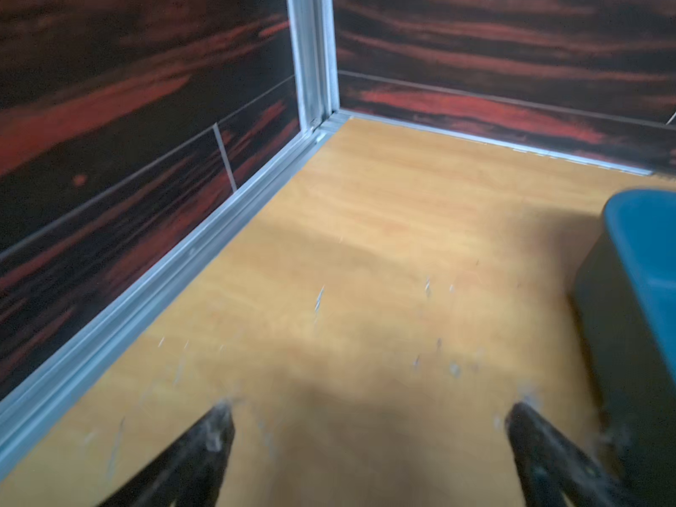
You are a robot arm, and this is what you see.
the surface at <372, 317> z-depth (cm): 20.2
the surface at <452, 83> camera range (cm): 36.8
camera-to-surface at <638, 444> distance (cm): 12.5
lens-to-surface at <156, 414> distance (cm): 17.1
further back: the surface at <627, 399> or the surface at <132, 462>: surface at <132, 462>
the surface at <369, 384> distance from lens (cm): 17.2
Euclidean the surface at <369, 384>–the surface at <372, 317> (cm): 4.4
